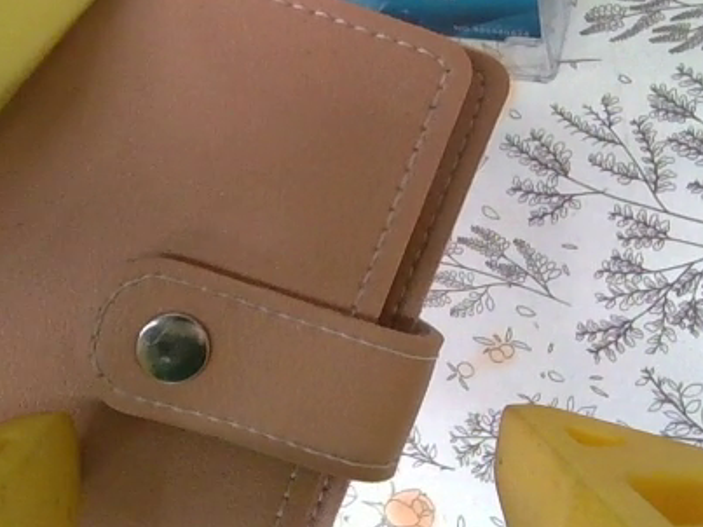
alignment offset from the gripper axis to the round metal stud at <173, 346> - 1 cm to the left, 2 cm up
